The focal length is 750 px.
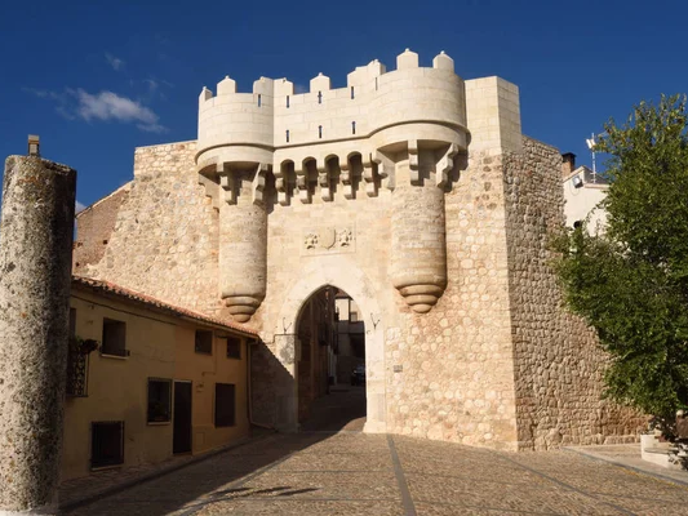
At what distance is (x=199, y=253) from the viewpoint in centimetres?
1979

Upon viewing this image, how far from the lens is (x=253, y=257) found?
19.0 metres

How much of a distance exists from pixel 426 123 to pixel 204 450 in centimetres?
881

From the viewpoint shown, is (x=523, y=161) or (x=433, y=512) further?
(x=523, y=161)

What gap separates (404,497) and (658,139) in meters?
8.63

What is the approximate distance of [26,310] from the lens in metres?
7.39

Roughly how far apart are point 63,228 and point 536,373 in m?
12.2

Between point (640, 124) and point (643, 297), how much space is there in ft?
11.5

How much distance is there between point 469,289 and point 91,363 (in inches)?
343

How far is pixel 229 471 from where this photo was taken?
12.4 metres

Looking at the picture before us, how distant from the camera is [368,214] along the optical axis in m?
18.7

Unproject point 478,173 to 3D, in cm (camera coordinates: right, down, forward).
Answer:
(320, -201, 1795)

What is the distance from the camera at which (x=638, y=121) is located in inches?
571

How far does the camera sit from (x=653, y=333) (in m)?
12.8

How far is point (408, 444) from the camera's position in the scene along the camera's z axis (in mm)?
15543

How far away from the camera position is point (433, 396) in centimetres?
1718

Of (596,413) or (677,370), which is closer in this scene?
(677,370)

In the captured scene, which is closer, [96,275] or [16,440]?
[16,440]

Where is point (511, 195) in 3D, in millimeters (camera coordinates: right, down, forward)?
(3978, -1484, 17854)

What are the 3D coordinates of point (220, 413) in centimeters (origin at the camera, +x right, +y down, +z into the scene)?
(-286, 359, 1745)

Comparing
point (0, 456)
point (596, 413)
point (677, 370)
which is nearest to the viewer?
point (0, 456)

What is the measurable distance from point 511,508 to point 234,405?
9682 mm

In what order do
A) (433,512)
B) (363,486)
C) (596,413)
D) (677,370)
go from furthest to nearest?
1. (596,413)
2. (677,370)
3. (363,486)
4. (433,512)
